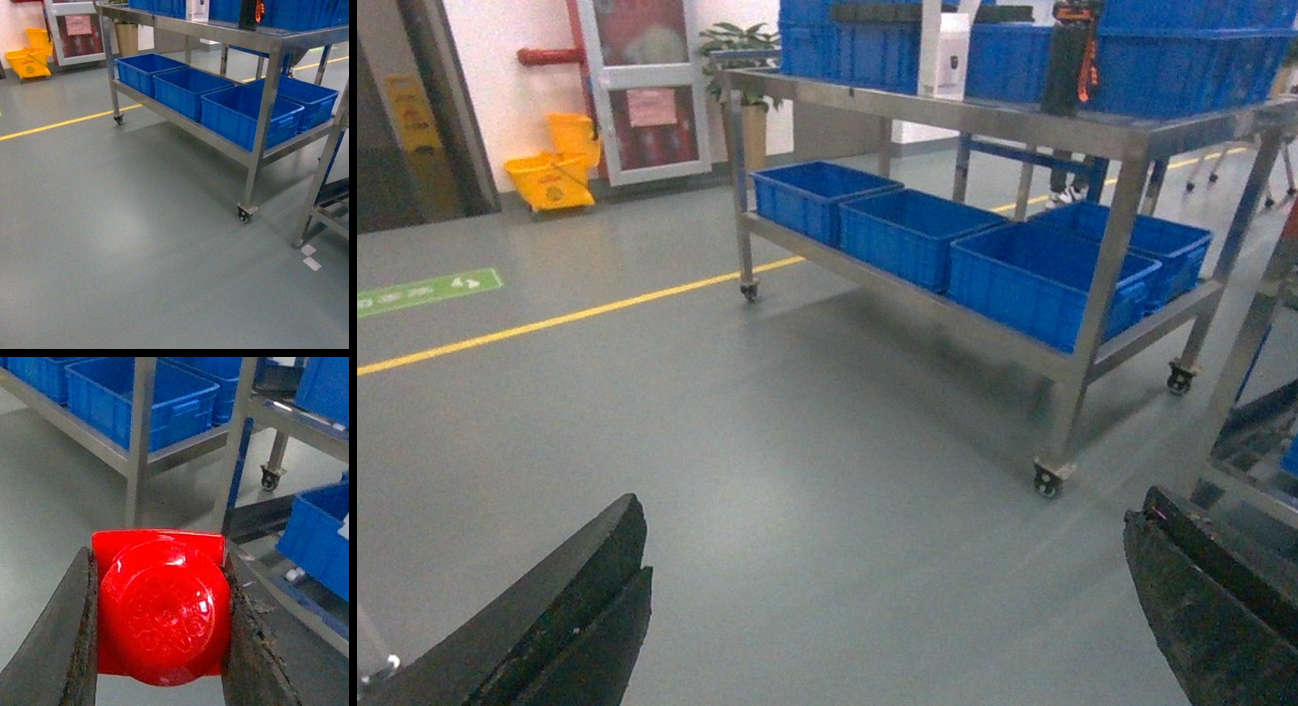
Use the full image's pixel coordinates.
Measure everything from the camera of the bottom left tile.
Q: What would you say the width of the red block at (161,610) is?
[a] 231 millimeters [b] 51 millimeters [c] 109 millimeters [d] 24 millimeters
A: [d]
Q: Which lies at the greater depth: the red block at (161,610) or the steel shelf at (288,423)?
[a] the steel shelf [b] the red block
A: [a]
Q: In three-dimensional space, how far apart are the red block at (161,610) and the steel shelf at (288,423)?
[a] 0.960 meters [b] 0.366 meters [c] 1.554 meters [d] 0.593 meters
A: [a]
